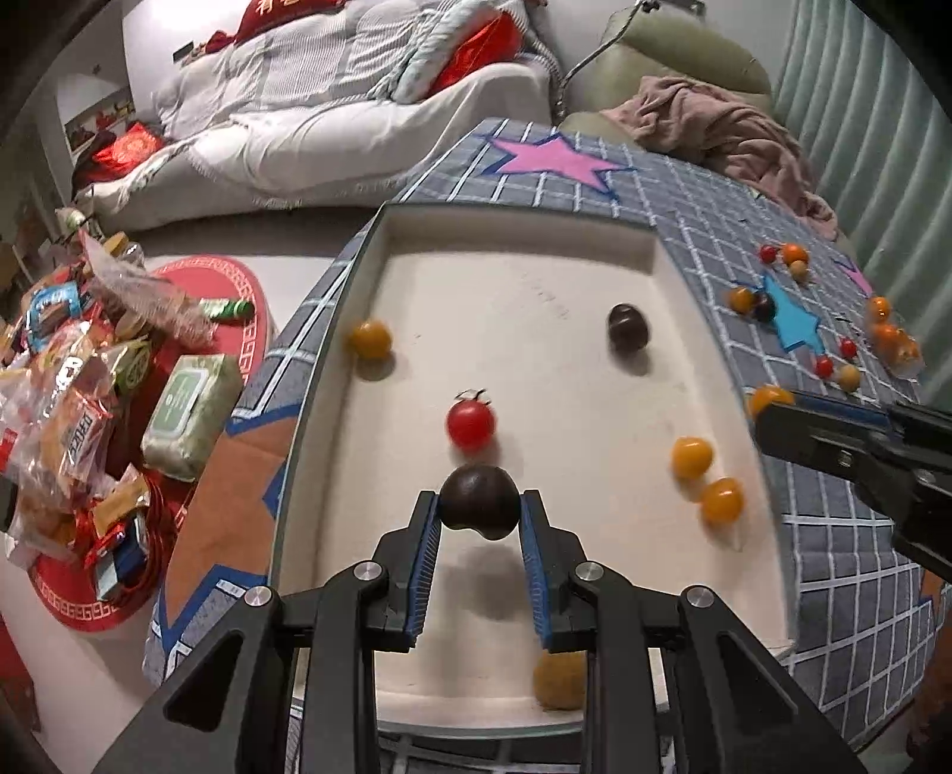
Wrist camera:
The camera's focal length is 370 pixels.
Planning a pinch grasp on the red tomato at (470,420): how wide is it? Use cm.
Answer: approximately 2.1cm
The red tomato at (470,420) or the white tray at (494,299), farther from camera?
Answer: the white tray
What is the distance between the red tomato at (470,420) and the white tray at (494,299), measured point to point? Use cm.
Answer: approximately 9.9cm
